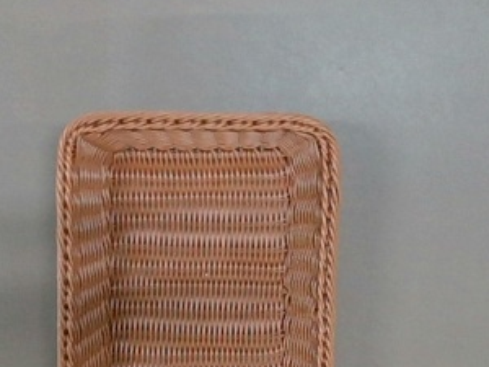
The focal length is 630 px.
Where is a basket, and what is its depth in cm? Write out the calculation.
Position in the image: (198, 219)
Opposite edges: (59, 300), (333, 304)
Apparent size = sqrt((333 - 59)^2 + (304 - 300)^2) = 274 px
Actual size: about 24.0 cm
Depth = focal length * actual size / apparent size = 630 * 24.0 / 274 = 55.2 cm
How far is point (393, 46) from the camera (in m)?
0.59
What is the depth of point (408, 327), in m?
0.61
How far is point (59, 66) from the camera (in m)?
0.60
